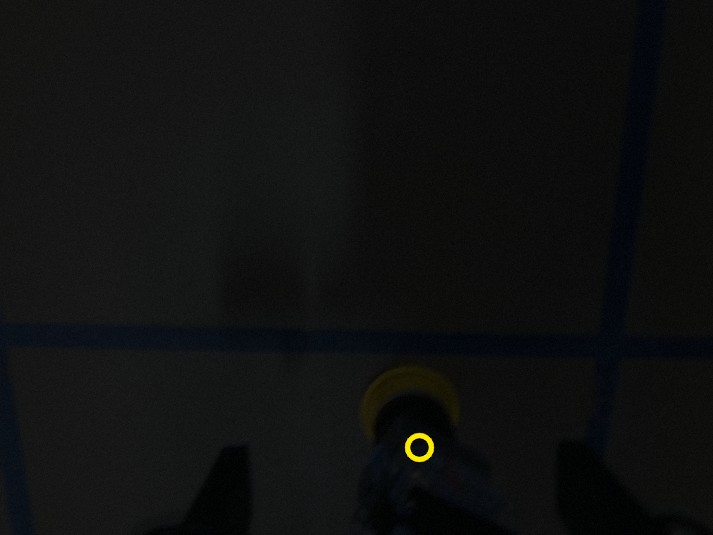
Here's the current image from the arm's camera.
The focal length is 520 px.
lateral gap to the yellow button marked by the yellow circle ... right 5 millimetres
